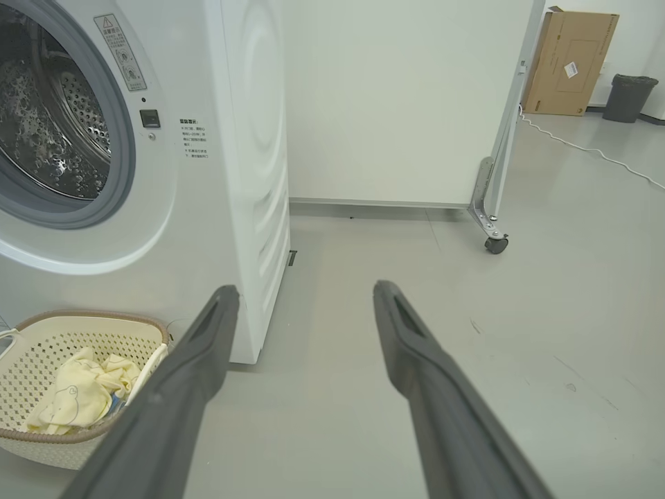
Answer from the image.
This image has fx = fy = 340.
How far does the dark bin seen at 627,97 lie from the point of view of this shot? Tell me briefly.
I'd estimate 2.58 metres.

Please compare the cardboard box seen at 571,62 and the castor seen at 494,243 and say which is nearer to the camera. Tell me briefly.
It's the castor.

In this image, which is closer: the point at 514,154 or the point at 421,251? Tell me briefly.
Closer: the point at 421,251

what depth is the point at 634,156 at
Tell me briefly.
About 1.85 metres from the camera.

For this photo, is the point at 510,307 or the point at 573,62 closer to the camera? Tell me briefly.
That would be the point at 510,307.

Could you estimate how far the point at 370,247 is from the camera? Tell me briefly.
Its depth is about 1.05 metres.

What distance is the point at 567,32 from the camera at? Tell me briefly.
Approximately 2.45 metres.

